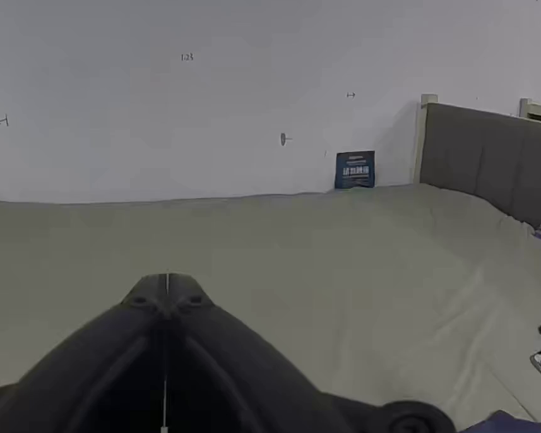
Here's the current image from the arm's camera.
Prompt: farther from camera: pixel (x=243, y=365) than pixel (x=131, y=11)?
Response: No

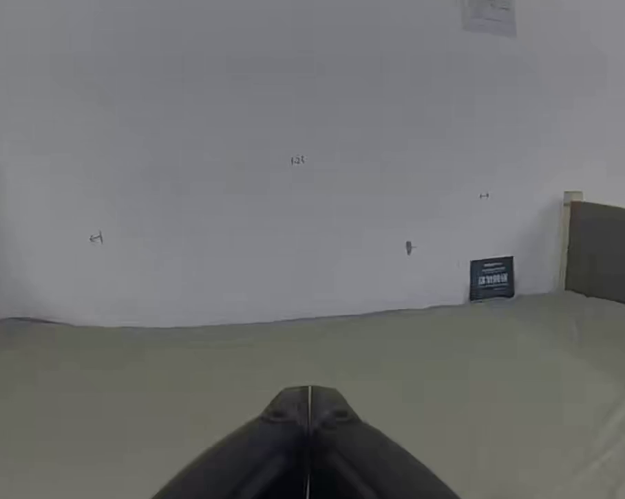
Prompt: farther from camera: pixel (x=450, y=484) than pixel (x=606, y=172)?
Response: No

